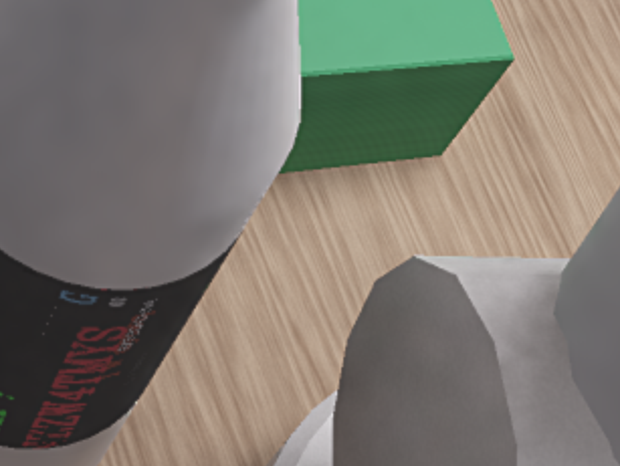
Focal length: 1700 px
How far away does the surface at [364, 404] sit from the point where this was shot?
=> Depth: 33.7 cm.
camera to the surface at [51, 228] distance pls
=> Somewhere near 27.8 cm.
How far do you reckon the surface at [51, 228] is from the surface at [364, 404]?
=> Looks like 8.6 cm.
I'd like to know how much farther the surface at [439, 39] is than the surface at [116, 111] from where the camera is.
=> 17.2 cm farther.
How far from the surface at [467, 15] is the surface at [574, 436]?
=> My estimate is 18.2 cm.
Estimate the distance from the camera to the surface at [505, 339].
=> 28.6 cm.
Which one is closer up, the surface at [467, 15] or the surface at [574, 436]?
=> That's the surface at [574, 436].
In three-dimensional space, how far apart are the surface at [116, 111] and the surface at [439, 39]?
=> Close to 18.5 cm.
